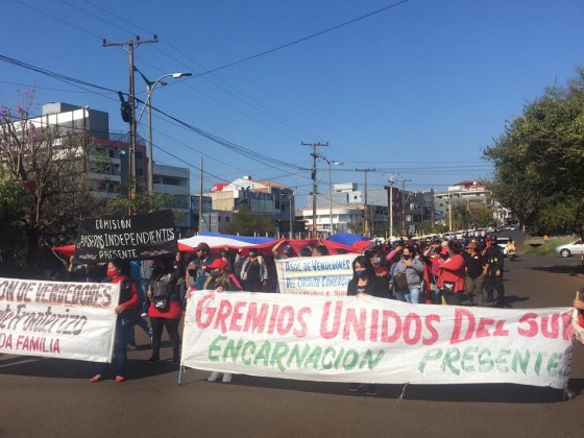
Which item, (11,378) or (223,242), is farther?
(223,242)

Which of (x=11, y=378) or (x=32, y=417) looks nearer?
(x=32, y=417)

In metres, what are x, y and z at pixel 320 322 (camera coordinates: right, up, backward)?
(0.31, -1.14, -6.63)

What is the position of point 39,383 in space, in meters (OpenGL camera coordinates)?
(-3.12, -2.03, -7.37)

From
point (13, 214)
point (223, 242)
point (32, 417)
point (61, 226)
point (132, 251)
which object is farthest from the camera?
point (61, 226)

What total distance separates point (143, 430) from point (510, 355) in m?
3.71

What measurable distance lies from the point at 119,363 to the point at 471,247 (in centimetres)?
961

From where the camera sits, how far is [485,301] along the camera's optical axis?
51.6 ft

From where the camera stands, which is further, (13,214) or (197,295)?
(13,214)

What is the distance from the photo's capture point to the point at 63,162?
21.6 metres

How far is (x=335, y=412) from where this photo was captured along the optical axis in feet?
19.9

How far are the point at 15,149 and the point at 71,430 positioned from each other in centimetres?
1790

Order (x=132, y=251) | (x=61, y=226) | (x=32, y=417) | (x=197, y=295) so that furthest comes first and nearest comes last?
1. (x=61, y=226)
2. (x=132, y=251)
3. (x=197, y=295)
4. (x=32, y=417)

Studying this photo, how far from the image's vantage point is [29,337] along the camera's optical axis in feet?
24.9

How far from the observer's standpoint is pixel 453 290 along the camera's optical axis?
12.5 metres

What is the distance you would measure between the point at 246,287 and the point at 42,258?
18.4ft

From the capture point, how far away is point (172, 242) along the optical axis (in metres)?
10.1

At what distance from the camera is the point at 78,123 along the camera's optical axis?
55037 mm

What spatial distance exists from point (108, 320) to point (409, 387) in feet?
12.1

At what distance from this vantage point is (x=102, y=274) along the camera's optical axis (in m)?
14.9

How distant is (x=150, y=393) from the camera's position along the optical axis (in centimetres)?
683

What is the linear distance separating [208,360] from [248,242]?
1157 cm

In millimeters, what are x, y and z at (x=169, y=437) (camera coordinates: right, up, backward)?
(-1085, -1933, -5316)
